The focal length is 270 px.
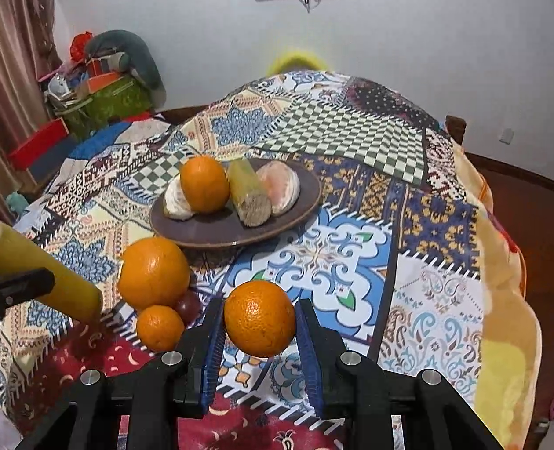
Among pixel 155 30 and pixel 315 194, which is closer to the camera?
pixel 315 194

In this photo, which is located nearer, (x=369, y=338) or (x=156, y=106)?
(x=369, y=338)

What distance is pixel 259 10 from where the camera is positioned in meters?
1.071

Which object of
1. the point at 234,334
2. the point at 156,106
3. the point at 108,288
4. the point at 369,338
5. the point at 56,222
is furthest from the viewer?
the point at 156,106

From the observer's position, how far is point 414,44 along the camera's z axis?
989 millimetres

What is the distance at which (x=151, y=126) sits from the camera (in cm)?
93.4

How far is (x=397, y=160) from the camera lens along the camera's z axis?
354 millimetres

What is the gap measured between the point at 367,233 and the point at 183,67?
5.334ft

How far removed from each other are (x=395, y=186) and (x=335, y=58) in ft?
3.975

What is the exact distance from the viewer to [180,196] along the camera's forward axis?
0.296 meters

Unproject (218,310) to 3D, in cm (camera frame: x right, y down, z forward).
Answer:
(-2.3, 3.4, 10.3)

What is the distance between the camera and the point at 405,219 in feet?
0.905

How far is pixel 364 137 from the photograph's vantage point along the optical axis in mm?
412

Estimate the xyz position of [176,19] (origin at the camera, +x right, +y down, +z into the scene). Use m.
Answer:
(-0.542, -1.199, 1.150)

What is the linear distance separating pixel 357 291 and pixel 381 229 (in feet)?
0.274

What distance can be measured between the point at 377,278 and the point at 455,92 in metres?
1.437

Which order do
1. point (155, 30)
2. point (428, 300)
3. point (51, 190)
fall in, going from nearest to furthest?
1. point (428, 300)
2. point (51, 190)
3. point (155, 30)

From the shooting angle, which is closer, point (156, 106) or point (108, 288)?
point (108, 288)

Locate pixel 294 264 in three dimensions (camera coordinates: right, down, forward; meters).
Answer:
(0.015, 0.034, 0.232)

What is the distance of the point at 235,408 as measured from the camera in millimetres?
144

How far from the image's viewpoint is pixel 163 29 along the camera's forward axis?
3.961 feet

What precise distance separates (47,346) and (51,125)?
1.114 metres

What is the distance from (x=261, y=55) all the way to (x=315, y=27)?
33.5 cm
